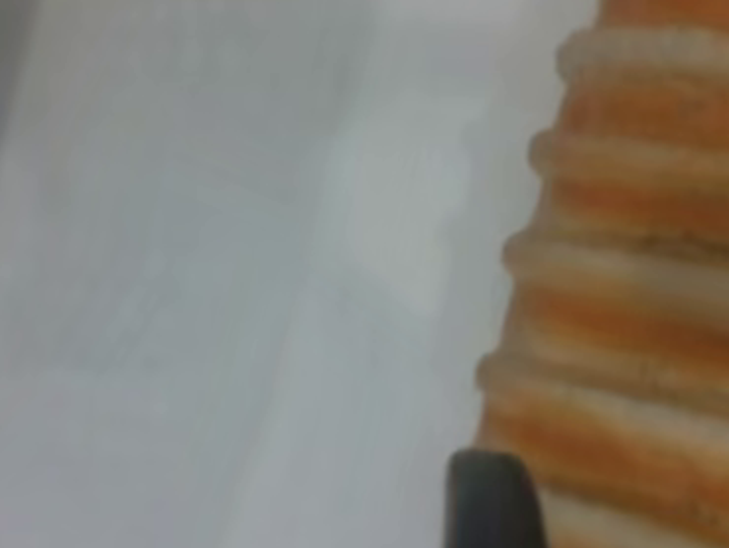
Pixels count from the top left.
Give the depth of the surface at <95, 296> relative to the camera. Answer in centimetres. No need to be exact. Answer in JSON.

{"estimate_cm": 23}

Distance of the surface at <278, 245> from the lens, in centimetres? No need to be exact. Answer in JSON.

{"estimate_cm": 22}

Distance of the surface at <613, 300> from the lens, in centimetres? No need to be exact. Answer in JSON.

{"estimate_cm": 17}

